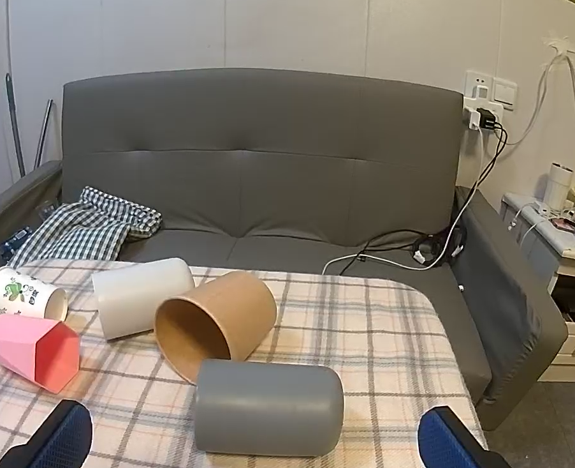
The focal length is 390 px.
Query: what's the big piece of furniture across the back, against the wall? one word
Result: sofa
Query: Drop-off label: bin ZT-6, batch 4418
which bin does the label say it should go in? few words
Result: bin ZT-6
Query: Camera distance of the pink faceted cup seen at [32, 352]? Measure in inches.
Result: 10.6
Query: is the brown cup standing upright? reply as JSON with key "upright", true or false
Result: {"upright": false}
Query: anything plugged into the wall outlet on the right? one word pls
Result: Yes
